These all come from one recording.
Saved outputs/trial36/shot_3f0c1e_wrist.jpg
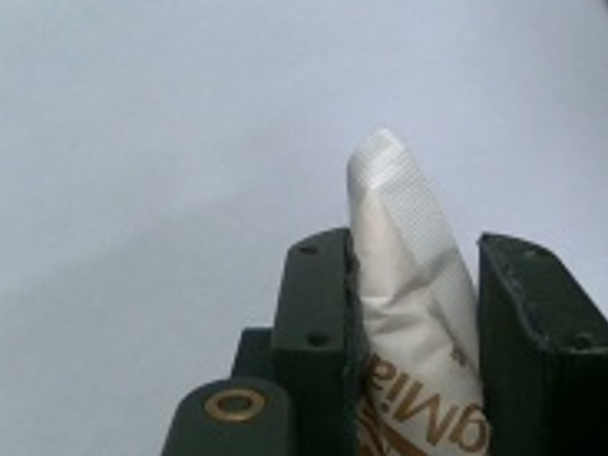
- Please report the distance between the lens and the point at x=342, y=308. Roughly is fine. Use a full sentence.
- Relative to the camera, the point at x=342, y=308 sits at a depth of 8 cm.
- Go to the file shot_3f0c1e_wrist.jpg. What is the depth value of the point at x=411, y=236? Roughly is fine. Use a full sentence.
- The point at x=411, y=236 lies at roughly 9 cm from the camera.
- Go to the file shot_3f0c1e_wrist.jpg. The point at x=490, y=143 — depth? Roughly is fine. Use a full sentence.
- The estimated depth of the point at x=490, y=143 from the camera is 15 cm.
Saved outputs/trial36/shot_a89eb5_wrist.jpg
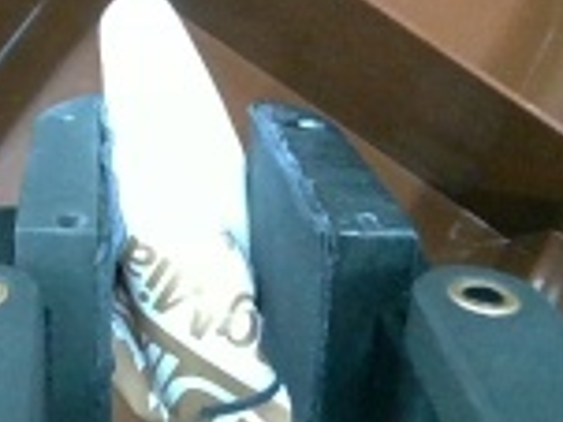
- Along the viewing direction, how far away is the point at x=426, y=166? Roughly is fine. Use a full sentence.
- Looking through the camera, the point at x=426, y=166 is about 18 cm away.
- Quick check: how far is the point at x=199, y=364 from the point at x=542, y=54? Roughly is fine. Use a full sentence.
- The actual distance between the point at x=199, y=364 and the point at x=542, y=54 is close to 14 cm.
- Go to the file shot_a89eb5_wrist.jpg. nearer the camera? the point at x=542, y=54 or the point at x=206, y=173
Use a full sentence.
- The point at x=542, y=54 and the point at x=206, y=173 differ in depth, and the closer of them is the point at x=206, y=173.
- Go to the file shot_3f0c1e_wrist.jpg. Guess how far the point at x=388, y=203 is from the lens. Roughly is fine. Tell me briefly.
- The camera depth at the point at x=388, y=203 is 10 cm.
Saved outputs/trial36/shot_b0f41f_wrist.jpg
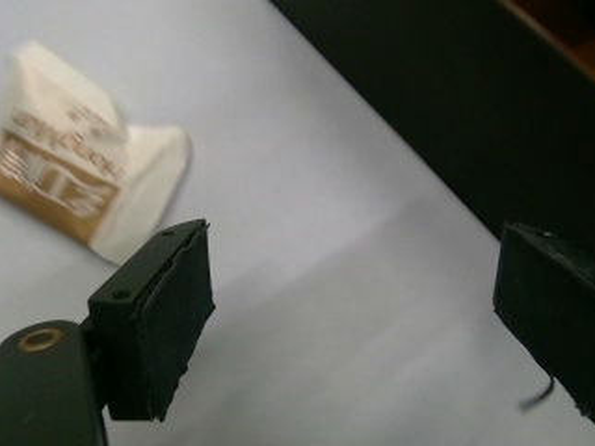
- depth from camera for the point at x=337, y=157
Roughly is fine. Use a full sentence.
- The range from the camera to the point at x=337, y=157 is 14 cm.
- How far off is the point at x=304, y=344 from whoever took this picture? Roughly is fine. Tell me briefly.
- The point at x=304, y=344 is at a depth of 12 cm.
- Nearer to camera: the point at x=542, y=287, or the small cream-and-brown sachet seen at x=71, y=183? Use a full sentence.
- Comparing the point at x=542, y=287 and the small cream-and-brown sachet seen at x=71, y=183, the smaller distance from the camera belongs to the point at x=542, y=287.
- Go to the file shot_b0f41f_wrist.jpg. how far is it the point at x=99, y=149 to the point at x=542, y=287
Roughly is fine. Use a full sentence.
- Taking depth into account, the point at x=99, y=149 and the point at x=542, y=287 are 13 cm apart.
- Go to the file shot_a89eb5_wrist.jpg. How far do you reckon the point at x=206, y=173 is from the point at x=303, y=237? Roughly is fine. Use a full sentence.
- As the crow flies, the point at x=206, y=173 to the point at x=303, y=237 is 2 cm.
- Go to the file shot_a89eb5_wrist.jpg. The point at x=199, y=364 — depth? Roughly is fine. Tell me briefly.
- The camera depth at the point at x=199, y=364 is 9 cm.
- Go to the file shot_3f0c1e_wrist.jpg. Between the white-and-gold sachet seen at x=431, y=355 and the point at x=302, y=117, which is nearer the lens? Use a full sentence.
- From the camera's viewpoint, the closer of the point at x=302, y=117 and the white-and-gold sachet seen at x=431, y=355 is the white-and-gold sachet seen at x=431, y=355.
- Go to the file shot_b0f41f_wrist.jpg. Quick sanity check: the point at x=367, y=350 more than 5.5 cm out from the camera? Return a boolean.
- true
